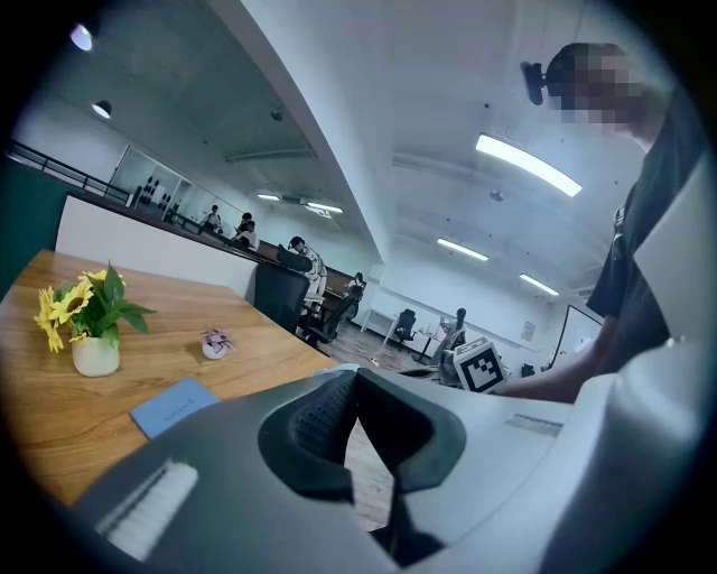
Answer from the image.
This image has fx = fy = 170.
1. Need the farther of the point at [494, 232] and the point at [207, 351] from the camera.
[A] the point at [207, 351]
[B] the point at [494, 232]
[B]
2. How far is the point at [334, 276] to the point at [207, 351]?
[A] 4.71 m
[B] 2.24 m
[A]
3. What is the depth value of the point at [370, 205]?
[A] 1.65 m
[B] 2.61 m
[B]
